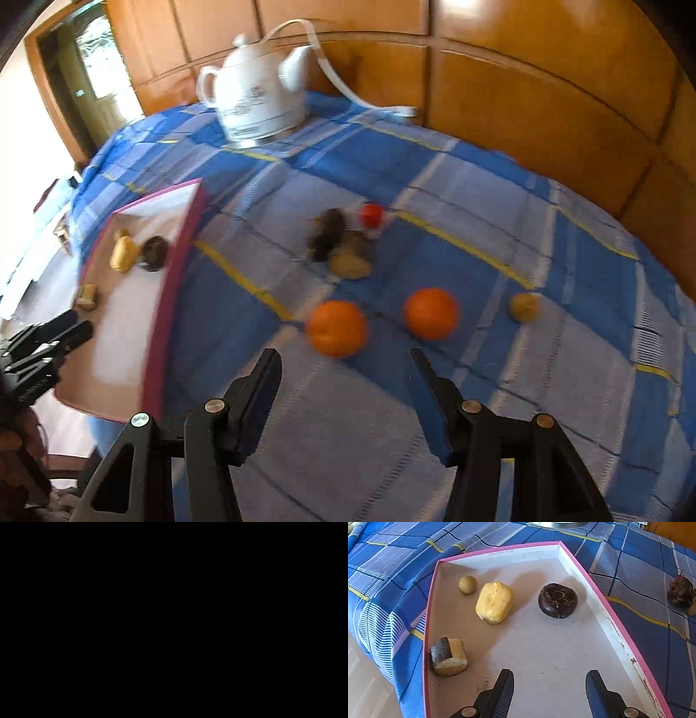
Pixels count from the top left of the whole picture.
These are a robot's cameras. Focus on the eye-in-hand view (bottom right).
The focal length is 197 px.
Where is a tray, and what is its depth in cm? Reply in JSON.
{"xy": [627, 652], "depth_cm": 17.8}
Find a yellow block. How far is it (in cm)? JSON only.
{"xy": [494, 603], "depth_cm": 19.8}
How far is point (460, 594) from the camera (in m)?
0.23
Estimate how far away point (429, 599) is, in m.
0.19
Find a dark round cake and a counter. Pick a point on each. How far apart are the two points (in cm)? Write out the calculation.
Dark round cake: pixel (557, 600), depth ≈ 20.6 cm
Counter: pixel (493, 524), depth ≈ 36.8 cm
Difference across the image ≈ 22.3 cm
Depth difference = 36.8 − 20.6 = 16.2 cm
Distance = √(difference across the image² + depth difference²) = √(22.3² + 16.2²) = 27.6 cm
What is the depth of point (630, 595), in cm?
26.1
